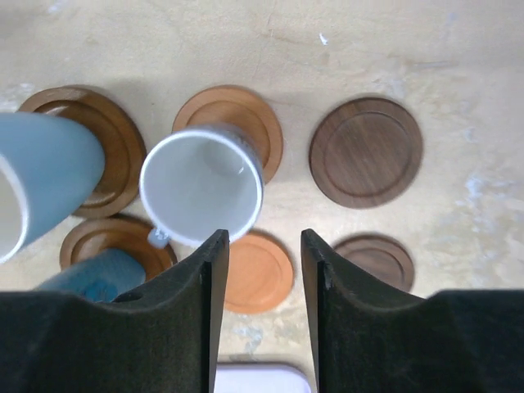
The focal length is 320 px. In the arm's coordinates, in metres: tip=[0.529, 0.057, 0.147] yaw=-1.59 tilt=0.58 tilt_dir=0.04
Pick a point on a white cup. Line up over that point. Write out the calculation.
White cup: at (201, 176)
Spot straight below the gripper: (271, 174)
Gap right in the image ≈ -0.053 m
Gap up in the image ≈ 0.003 m
Image right, in the arm's axes = (cos(yaw), sin(yaw)) = (cos(-1.59), sin(-1.59)) = (-0.019, -1.000)
Image up, in the arm's axes = (-sin(yaw), cos(yaw)) = (1.000, -0.019)
Move = gap right × image right + gap up × image up = -0.053 × (-0.019, -1.000) + 0.003 × (1.000, -0.019) = (0.004, 0.053) m
New position = tip + move = (0.529, 0.057) + (0.004, 0.053) = (0.533, 0.110) m
Length of the move = √(0.004² + 0.053²) = 0.053 m
Lined up before moving (within 0.02 m)? 0.053 ≥ 0.02, so no
